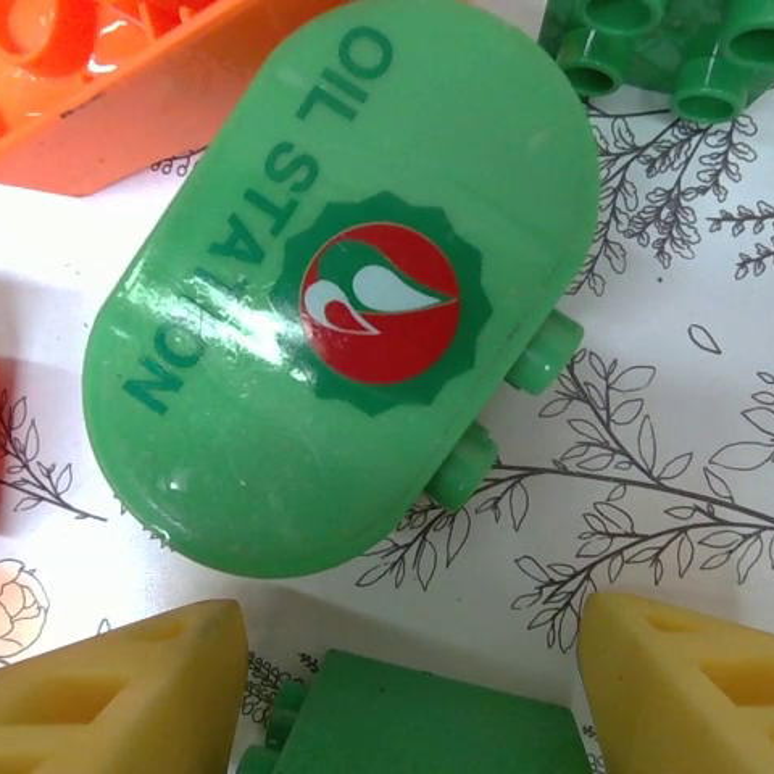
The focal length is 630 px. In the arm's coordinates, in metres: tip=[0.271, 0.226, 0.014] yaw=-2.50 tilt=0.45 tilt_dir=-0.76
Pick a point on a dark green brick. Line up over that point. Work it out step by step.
Dark green brick: at (420, 723)
Spot straight below the gripper: (416, 621)
Error right in the picture ≈ 0.001 m
Error up in the picture ≈ -0.009 m
Picture right, in the arm's axes = (cos(yaw), sin(yaw)) = (cos(-2.50), sin(-2.50)) = (-0.801, -0.598)
Picture up, in the arm's axes = (-sin(yaw), cos(yaw)) = (0.598, -0.801)
Move = error right · picture right + error up · picture up = 0.001 · (-0.801, -0.598) + (-0.009) · (0.598, -0.801) = (-0.006, 0.007) m
New position = tip + move = (0.271, 0.226) + (-0.006, 0.007) = (0.265, 0.233) m
Distance to move = √((-0.006)² + 0.007²) = 0.009 m
Lined up already (within 0.02 m)? 0.009 < 0.02, so yes
